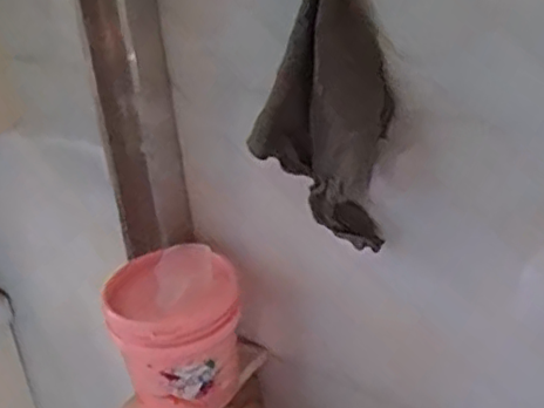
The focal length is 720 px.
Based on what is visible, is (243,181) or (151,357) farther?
(243,181)

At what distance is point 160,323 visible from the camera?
1.986 feet

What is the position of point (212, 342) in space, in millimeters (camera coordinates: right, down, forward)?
(-52, 122, 635)

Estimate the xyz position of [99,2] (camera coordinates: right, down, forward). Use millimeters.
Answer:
(-156, -182, 638)

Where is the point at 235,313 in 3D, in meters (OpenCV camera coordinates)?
(-0.033, 0.099, 0.649)

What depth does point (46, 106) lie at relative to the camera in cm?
94.3

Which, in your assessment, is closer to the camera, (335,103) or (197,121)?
(335,103)

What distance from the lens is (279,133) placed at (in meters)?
0.56

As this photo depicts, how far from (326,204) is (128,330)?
209 mm

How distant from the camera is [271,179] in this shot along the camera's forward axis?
72.2cm

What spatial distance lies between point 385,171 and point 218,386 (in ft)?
0.89

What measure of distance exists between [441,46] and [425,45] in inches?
0.44

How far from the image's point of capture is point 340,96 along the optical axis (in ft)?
1.67

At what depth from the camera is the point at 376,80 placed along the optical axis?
1.691 feet

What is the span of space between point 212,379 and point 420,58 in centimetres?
34.5

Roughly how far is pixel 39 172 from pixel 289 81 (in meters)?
0.60

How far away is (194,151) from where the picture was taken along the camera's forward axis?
709mm

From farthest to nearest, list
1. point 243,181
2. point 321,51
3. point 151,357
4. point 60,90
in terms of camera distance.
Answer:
point 60,90, point 243,181, point 151,357, point 321,51

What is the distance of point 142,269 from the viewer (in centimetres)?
67.7

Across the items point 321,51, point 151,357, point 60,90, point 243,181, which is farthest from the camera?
point 60,90

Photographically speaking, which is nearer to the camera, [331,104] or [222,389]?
[331,104]

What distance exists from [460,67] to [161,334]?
326 mm

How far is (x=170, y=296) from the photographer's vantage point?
24.65 inches
